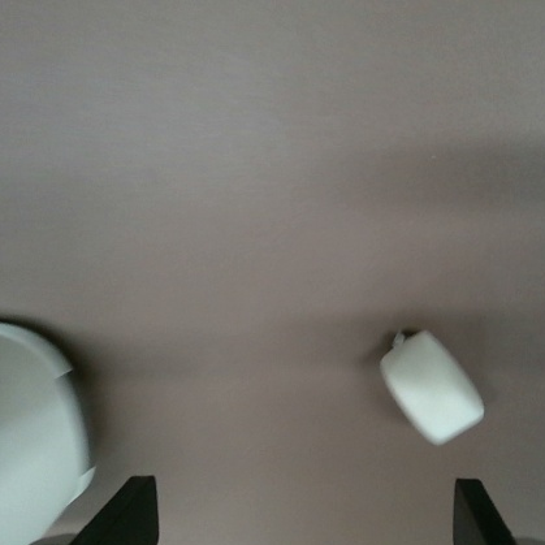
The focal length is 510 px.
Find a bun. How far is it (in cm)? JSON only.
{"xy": [432, 385], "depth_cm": 27.8}
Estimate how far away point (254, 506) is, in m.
0.346
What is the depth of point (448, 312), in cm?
30.1
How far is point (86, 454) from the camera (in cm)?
32.6
